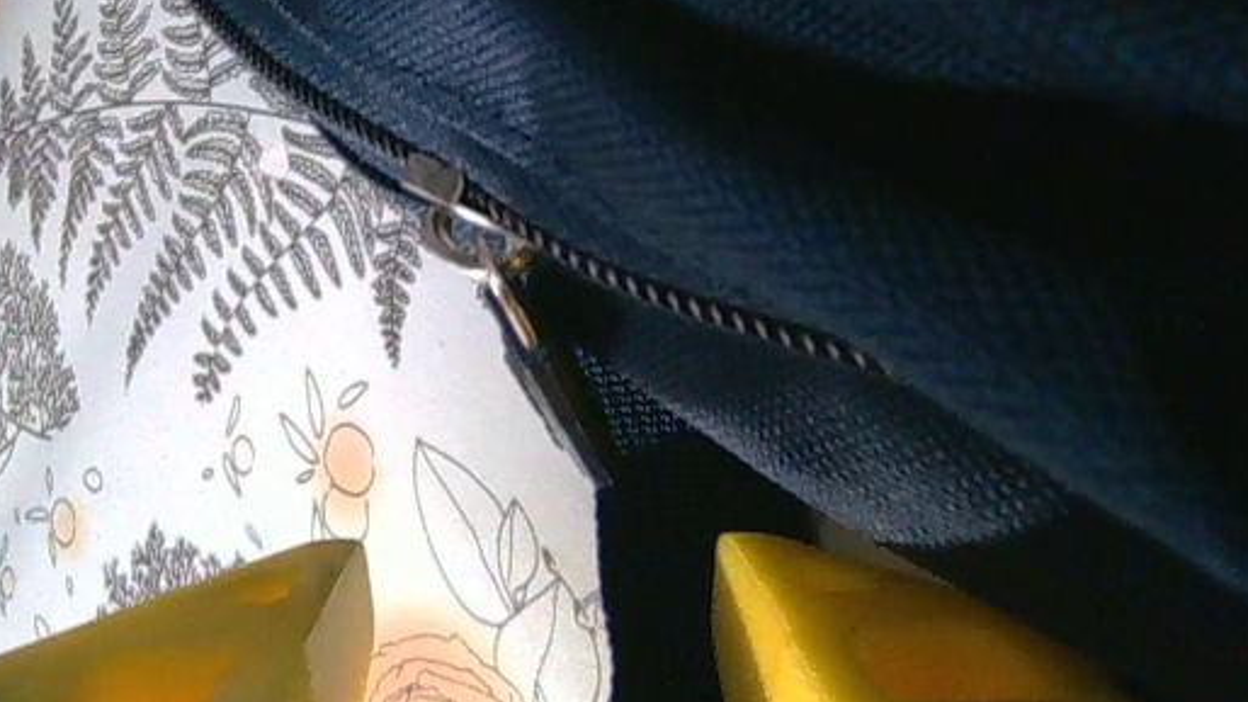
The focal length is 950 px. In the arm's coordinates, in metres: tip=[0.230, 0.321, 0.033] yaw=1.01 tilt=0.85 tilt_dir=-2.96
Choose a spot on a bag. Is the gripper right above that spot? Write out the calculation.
Bag: pixel (841, 76)
Where the gripper would land: (621, 554)
Offset right in the image ~ 0.037 m
Offset up in the image ~ 0.040 m
Image right, in the arm's axes = (cos(yaw), sin(yaw)) = (cos(1.01), sin(1.01)) = (0.532, 0.847)
Image up, in the arm's axes = (-sin(yaw), cos(yaw)) = (-0.847, 0.532)
Move = offset right * image right + offset up * image up = 0.037 * (0.532, 0.847) + 0.040 * (-0.847, 0.532) = (-0.014, 0.053) m
New position = tip + move = (0.230, 0.321) + (-0.014, 0.053) = (0.216, 0.374) m
Length of the move = sqrt((-0.014)**2 + 0.053**2) = 0.055 m
Lined up (within 0.02 m)? 0.055 >= 0.02, so no
